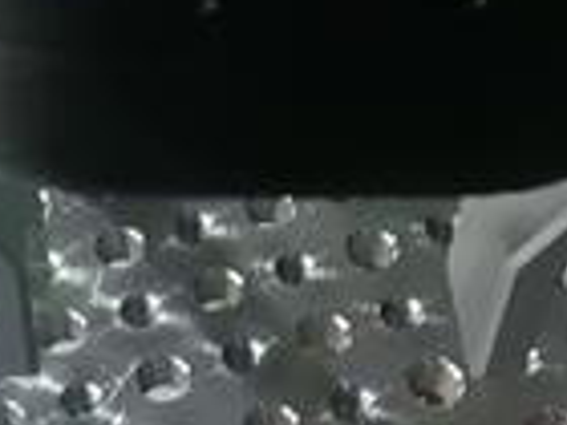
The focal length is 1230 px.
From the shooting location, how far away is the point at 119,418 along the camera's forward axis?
197 mm

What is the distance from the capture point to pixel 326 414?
199 millimetres

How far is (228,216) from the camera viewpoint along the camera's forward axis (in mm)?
223

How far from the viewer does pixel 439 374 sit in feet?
0.679

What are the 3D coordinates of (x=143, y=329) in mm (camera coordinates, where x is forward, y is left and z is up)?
(208, 24, -20)

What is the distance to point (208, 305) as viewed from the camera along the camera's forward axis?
0.694 ft

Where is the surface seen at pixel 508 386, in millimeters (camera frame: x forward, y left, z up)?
(203, -36, -28)

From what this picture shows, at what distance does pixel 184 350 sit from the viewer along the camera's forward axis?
0.675 ft

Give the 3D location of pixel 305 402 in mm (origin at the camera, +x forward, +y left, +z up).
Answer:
(200, -4, -31)

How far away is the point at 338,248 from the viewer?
219 mm

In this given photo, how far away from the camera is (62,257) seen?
8.51 inches

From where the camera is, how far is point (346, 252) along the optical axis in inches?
8.61
